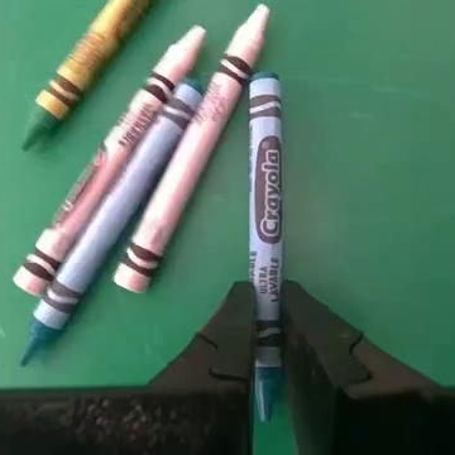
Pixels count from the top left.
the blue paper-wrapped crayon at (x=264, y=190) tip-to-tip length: 9.0 centimetres
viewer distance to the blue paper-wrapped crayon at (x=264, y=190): 10.5 centimetres
